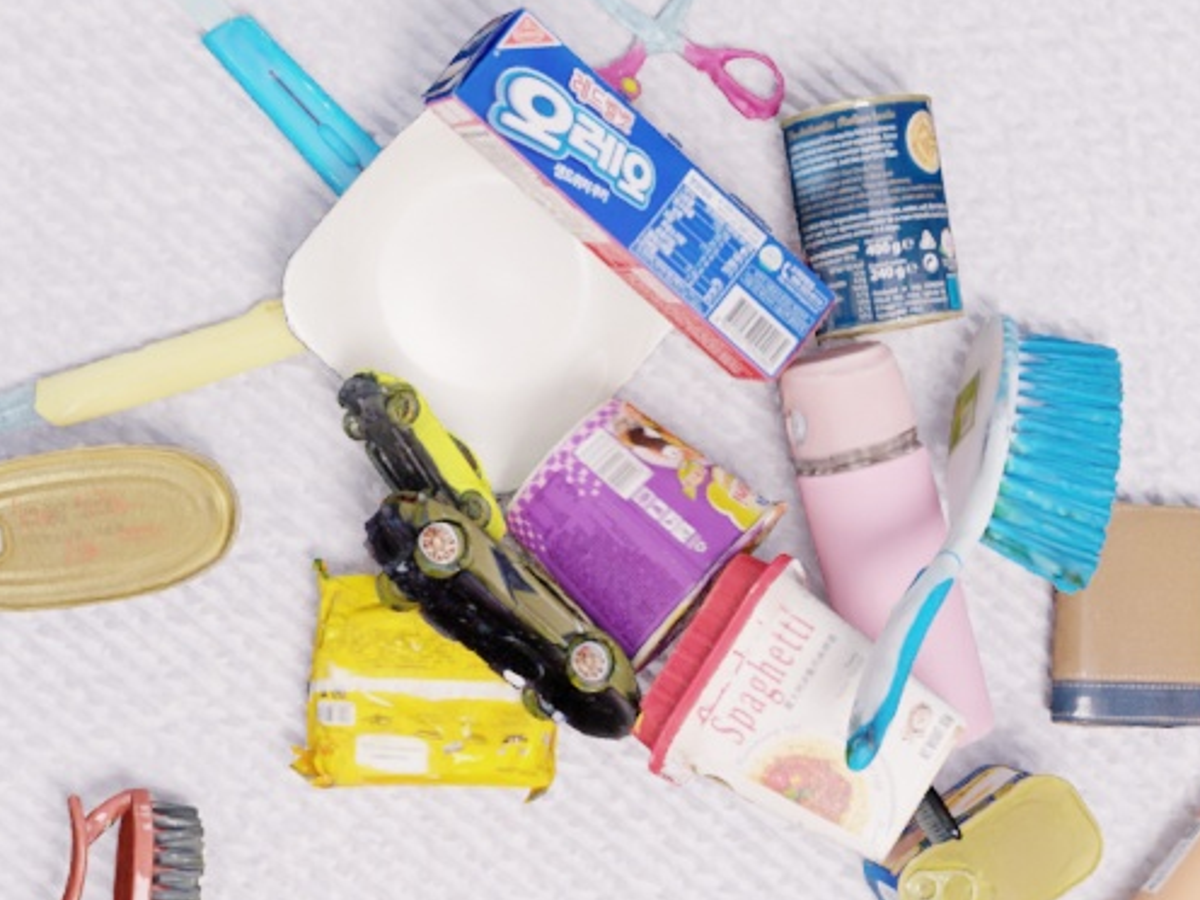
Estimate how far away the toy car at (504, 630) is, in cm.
102.3
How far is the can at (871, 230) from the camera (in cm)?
108.7
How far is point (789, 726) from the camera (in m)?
0.96
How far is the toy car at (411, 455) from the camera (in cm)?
103.6
